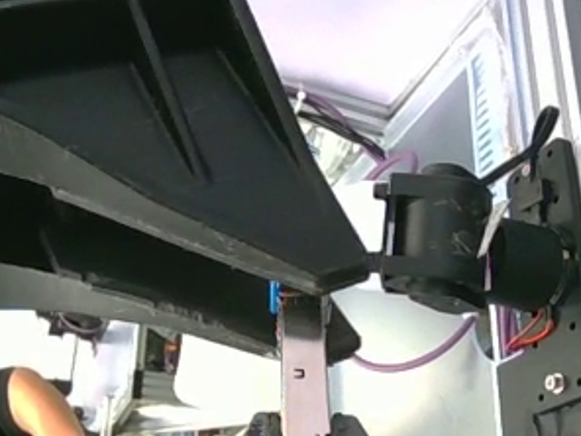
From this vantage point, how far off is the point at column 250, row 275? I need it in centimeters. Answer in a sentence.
It's 17.8 centimeters away.
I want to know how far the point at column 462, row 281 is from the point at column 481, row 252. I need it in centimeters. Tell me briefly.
About 2.4 centimeters apart.
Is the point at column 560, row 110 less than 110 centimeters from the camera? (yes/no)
Yes.
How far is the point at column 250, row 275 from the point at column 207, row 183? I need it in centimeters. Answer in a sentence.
The distance is about 3.0 centimeters.
